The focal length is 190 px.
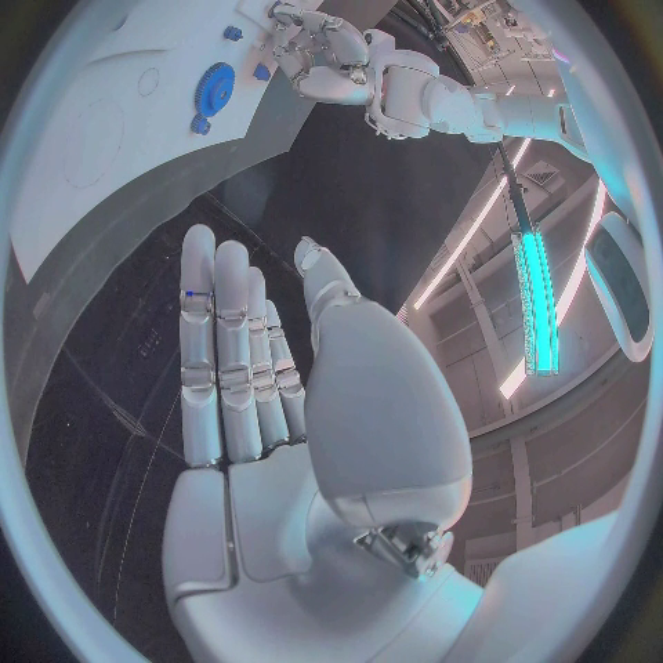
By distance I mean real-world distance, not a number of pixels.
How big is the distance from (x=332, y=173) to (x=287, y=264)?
18.89 inches

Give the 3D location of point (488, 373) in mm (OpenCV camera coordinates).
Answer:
(2118, 449, 1868)

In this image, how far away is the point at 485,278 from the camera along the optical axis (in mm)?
2233

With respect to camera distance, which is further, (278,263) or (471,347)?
(471,347)

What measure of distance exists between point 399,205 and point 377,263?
0.344 metres

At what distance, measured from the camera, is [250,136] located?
0.313 meters

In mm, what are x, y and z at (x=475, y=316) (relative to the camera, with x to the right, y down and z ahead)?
(2191, -159, 2210)

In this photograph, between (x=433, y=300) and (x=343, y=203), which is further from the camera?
(x=433, y=300)

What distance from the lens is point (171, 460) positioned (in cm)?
48.0

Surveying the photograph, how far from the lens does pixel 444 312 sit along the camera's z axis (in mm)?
2695

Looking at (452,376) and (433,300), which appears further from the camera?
(433,300)

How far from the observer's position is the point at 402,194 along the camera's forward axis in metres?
1.003

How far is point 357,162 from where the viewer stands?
878 millimetres

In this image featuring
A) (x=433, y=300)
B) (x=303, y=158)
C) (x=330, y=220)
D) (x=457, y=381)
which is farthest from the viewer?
(x=433, y=300)

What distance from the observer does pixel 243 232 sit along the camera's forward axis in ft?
2.818

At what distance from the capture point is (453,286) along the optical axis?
275.7 centimetres

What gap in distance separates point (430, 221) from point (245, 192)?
1191 mm

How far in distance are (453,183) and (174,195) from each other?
1543mm

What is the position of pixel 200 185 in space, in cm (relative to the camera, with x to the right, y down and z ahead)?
(-23.4, -21.8, 26.4)

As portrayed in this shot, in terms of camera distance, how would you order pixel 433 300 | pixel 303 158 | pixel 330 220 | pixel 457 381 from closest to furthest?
pixel 303 158 → pixel 330 220 → pixel 457 381 → pixel 433 300

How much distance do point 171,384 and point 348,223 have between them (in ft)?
3.618

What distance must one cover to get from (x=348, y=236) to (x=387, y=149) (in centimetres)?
49.5

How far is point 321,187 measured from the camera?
0.906 metres
